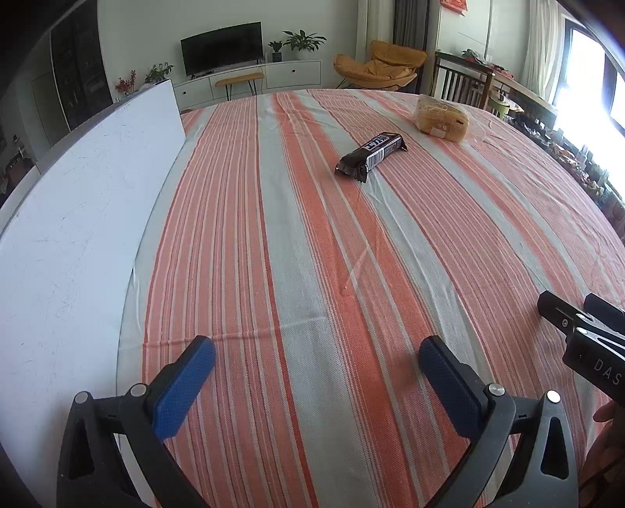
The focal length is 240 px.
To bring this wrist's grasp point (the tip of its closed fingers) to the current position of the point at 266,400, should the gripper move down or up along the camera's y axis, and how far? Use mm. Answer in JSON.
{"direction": "down", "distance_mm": 25}

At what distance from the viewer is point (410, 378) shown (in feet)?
0.335

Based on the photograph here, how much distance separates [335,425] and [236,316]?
7.4 centimetres

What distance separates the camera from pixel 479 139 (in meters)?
0.294

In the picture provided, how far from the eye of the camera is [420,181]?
7.84 inches

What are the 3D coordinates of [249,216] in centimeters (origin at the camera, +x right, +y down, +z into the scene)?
(-4.8, -3.8, 16.8)

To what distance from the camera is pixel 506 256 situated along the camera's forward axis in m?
0.146

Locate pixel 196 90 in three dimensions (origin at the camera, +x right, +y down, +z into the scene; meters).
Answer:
(-1.245, -1.866, 1.764)

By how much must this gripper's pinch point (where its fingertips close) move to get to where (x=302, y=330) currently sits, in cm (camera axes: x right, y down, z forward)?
(-0.6, -0.4, -1.2)

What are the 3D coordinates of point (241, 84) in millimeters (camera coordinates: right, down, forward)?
(-760, -1891, 1838)

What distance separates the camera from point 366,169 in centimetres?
18.4

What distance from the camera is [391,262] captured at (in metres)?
0.144

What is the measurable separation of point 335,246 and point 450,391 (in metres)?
0.106

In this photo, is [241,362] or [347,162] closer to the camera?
[241,362]

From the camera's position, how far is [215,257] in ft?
0.480

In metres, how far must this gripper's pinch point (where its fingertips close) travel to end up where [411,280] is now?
0.064

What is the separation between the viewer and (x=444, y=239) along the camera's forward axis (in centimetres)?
15.5

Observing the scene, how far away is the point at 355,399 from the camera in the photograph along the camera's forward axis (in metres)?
0.098

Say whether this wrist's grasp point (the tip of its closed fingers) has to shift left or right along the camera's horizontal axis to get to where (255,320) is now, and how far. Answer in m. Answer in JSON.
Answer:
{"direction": "left", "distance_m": 0.031}

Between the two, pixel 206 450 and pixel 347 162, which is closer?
pixel 206 450

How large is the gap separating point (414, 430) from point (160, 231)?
0.214m

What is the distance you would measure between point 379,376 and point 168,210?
0.204 m

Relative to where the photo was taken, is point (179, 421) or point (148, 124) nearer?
point (179, 421)

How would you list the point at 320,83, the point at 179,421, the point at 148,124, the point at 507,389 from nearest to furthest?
the point at 179,421, the point at 507,389, the point at 148,124, the point at 320,83

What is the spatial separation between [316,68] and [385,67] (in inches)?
35.10

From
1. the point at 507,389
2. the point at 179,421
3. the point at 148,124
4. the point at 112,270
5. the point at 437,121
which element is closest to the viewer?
the point at 179,421

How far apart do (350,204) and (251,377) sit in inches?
5.32
